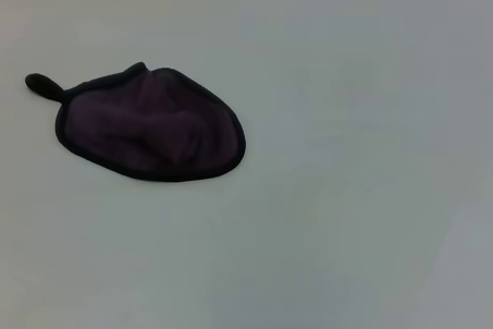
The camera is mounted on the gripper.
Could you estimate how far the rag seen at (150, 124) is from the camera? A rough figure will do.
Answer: 568 mm.
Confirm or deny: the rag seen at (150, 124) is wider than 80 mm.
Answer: Yes.
